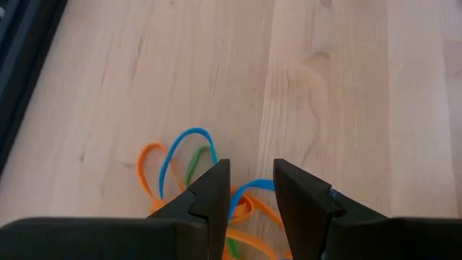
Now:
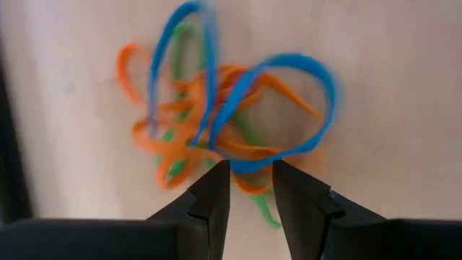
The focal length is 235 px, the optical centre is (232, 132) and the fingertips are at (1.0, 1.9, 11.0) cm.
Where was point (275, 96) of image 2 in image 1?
[260, 218]
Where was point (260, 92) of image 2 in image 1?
[250, 212]
